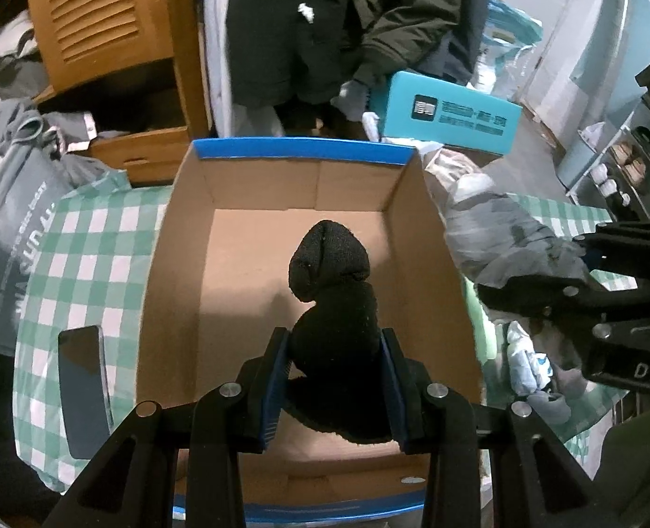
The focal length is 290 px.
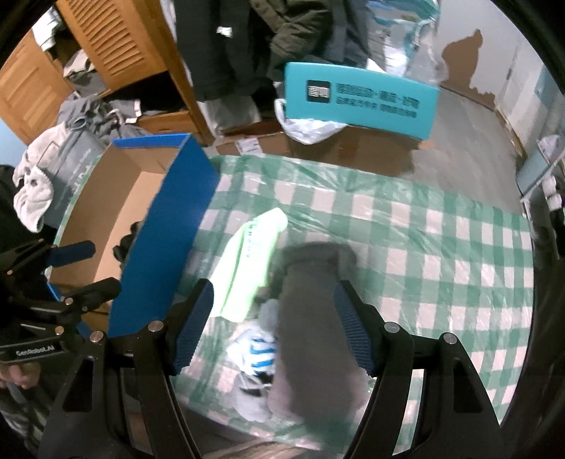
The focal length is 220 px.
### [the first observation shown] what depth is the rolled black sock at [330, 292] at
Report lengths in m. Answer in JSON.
{"answer_m": 0.112}

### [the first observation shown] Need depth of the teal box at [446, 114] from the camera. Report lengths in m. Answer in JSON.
{"answer_m": 0.483}

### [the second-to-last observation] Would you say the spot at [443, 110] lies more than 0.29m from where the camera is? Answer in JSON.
{"answer": true}

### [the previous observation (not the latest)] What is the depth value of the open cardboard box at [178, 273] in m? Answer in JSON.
{"answer_m": 0.229}

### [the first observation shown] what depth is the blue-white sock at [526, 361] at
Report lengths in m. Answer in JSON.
{"answer_m": 0.250}

